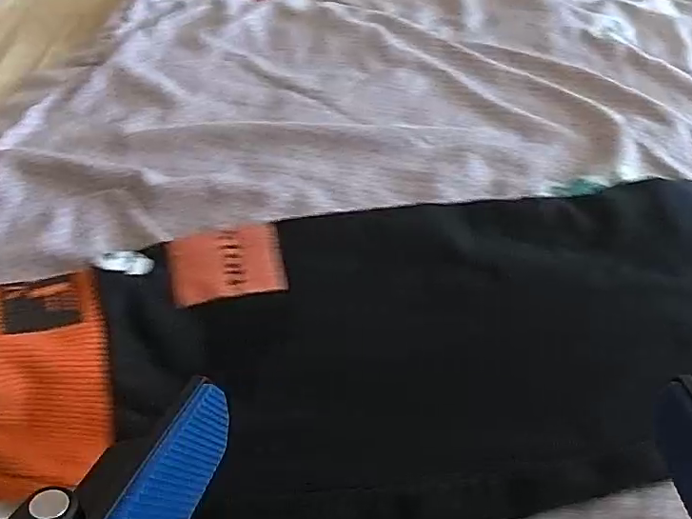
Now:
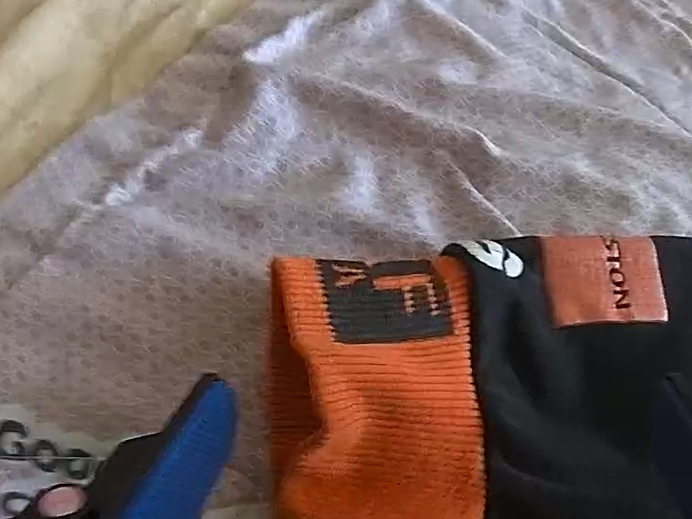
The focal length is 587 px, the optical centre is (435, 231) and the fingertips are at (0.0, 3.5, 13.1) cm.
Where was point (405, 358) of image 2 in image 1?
[48, 341]
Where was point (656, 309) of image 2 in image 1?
[271, 280]
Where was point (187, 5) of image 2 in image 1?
out of view
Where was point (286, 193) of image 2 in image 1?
[12, 244]
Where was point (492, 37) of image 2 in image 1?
[185, 82]
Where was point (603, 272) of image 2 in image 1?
[217, 259]
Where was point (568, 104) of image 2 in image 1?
[228, 126]
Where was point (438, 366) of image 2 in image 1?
[73, 344]
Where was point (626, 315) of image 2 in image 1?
[240, 289]
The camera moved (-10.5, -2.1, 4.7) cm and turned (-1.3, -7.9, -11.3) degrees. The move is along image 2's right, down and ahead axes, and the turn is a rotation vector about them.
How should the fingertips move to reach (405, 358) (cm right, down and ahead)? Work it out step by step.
Match in image 1: (48, 341)
Lens distortion: too large to triangulate
Estimated depth ≈ 13.5 cm
Right of the camera = (x − centre x) × depth ÷ focal length = (405 − 435) × 13.5 ÷ 587 = -0.7 cm
Down from the camera = (y − centre y) × depth ÷ focal length = (358 − 231) × 13.5 ÷ 587 = 2.9 cm
From the fingertips = (right, down, depth) − fingertips = (-0.7, 2.9, 13.5) − (0.0, 3.5, 13.1) = (-0.7, -0.6, 0.4) cm
Would closing now pinch that exact spot? maybe
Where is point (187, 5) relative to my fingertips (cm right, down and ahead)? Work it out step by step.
Match in image 1: out of view, so can't triangulate
Estimated depth ≈ 25.6 cm
Right of the camera ≈ -12.2 cm
Down from the camera ≈ -11.2 cm
From the fingertips = (right, down, depth) − fingertips = (-12.2, -11.2, 25.6) − (0.0, 3.5, 13.1) = (-12.2, -14.7, 12.5) cm
Would closing now pinch that exact spot? no
